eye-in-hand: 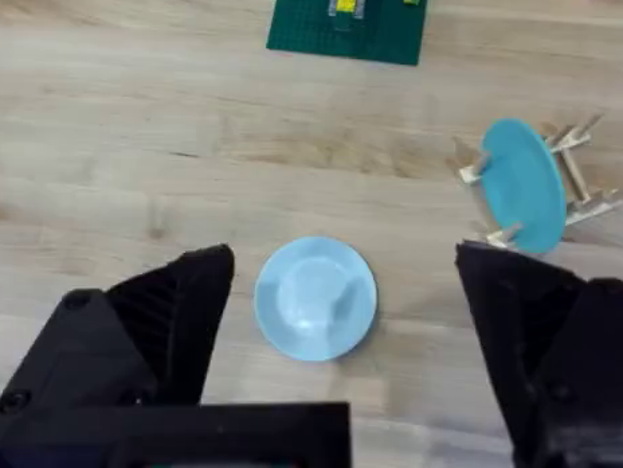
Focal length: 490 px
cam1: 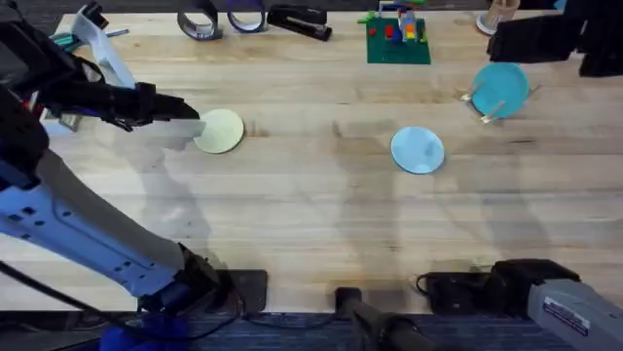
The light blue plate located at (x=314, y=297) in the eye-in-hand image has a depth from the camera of 45.8 cm.
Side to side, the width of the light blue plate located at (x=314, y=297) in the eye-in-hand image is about 11.6 cm.
